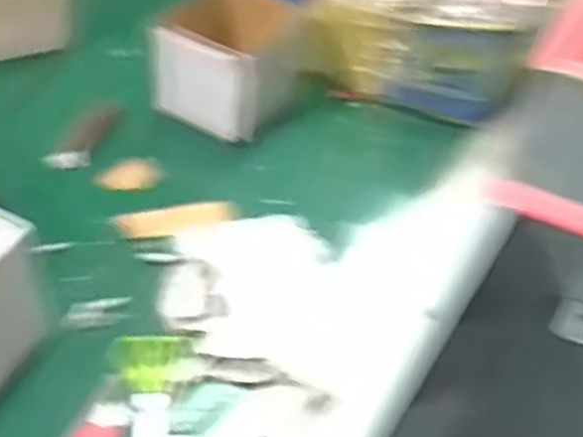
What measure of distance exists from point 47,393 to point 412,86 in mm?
583

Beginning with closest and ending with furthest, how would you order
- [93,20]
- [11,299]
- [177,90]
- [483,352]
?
[483,352] < [11,299] < [177,90] < [93,20]

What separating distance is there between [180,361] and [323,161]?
16.62 inches

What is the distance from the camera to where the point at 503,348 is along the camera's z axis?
488 millimetres

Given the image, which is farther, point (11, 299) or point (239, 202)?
point (239, 202)

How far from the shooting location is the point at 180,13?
2.936ft

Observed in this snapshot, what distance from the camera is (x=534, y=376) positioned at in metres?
0.49

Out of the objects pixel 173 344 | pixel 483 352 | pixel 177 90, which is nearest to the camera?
pixel 483 352

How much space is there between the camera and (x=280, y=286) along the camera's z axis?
0.69 metres

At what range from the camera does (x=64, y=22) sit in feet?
3.29

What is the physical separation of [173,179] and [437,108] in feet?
1.12

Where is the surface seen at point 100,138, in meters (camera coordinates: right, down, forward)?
(-0.237, -0.101, 0.876)

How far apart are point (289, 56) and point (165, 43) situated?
0.16m

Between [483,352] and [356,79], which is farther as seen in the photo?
[356,79]

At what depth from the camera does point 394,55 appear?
944 mm

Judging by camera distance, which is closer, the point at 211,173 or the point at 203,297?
the point at 203,297

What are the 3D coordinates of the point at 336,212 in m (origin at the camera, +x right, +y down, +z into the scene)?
(0.056, -0.007, 1.014)

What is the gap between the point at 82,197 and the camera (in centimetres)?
85.2

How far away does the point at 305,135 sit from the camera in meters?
0.98

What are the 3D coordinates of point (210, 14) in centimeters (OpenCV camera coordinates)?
(-10.3, -25.0, 90.2)

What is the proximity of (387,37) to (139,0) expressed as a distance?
40.3cm

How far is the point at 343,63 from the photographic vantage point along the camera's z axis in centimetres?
94.7
